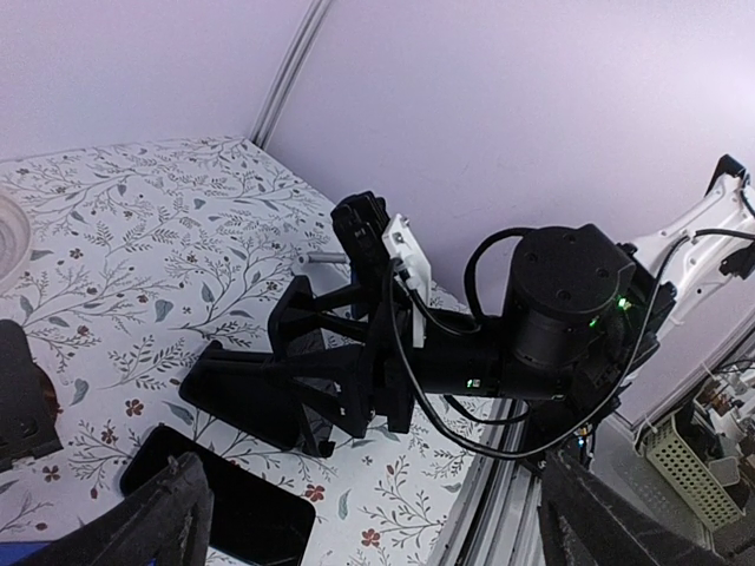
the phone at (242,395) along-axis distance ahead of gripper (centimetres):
20
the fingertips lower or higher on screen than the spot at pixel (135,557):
higher
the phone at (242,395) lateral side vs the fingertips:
left
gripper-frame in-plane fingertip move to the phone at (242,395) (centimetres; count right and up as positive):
-12, -15
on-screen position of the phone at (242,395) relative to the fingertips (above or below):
above
